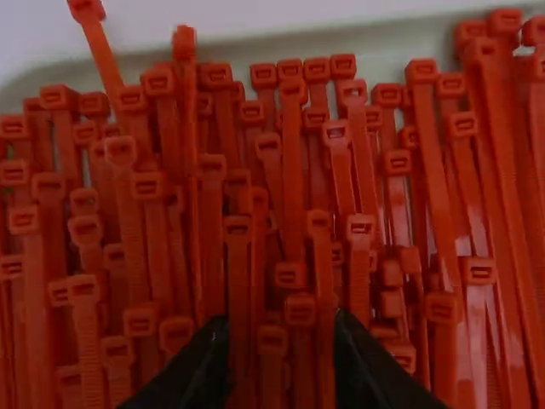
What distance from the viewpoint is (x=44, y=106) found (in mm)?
110

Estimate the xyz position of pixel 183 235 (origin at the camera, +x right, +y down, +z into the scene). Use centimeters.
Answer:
(-2.9, 0.8, 10.0)

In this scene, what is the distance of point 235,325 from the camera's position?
0.099 meters

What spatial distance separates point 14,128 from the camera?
107 millimetres

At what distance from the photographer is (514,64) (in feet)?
0.355

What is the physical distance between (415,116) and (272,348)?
0.088 meters

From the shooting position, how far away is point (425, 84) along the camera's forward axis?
0.111 meters

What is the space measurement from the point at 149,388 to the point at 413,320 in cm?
7.8

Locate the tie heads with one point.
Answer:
(269, 141)

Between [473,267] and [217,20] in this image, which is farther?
[217,20]

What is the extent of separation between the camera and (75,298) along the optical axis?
0.310ft

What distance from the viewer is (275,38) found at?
0.375 ft

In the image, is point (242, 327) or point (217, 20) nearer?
point (242, 327)

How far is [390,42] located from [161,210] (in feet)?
0.319

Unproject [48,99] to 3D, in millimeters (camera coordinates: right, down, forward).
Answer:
(-78, -36, 110)

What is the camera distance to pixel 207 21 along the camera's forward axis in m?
0.121

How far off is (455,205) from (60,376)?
0.430 ft
